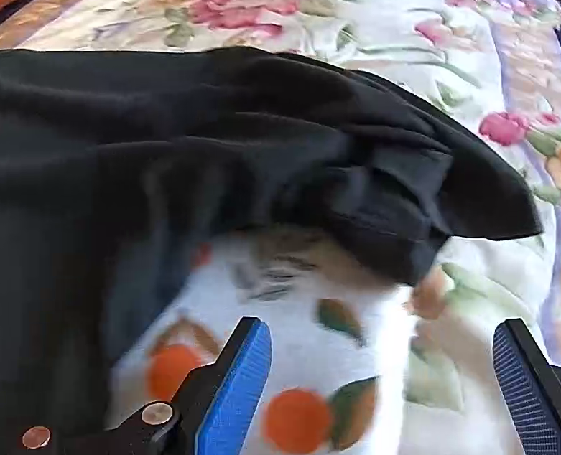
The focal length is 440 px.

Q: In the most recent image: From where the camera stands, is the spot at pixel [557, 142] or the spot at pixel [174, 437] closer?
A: The spot at pixel [174, 437].
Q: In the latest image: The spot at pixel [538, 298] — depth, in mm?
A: 416 mm.
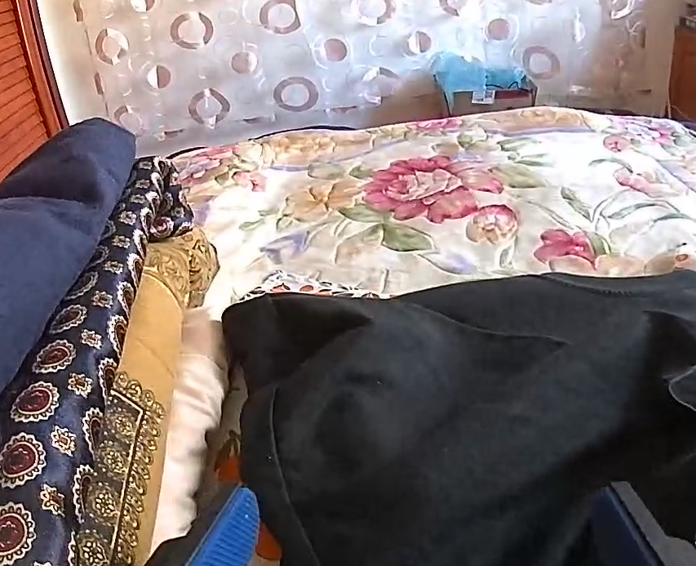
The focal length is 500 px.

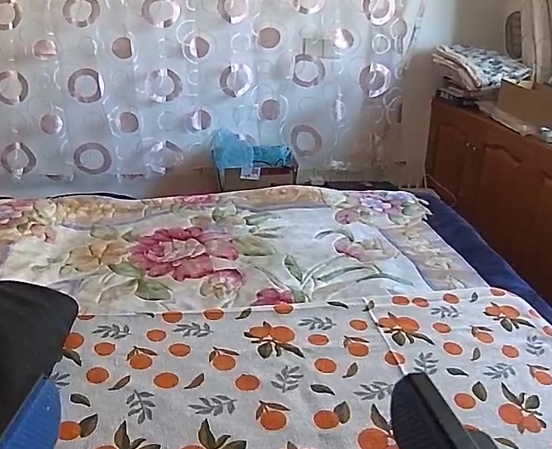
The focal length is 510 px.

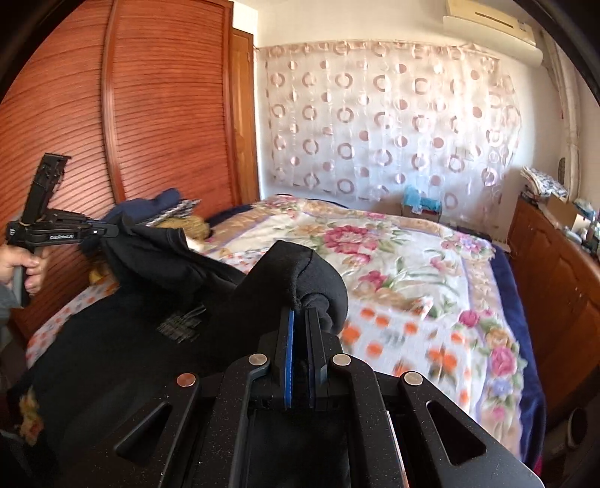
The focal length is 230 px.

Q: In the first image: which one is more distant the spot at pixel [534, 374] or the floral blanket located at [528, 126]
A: The floral blanket located at [528, 126].
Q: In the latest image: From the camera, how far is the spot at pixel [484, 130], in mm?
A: 1161 mm.
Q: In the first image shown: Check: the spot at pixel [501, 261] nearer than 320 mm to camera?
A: No.
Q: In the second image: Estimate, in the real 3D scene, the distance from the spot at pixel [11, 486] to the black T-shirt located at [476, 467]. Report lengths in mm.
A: 138 mm.
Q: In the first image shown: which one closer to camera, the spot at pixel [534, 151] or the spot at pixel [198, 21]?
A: The spot at pixel [534, 151].
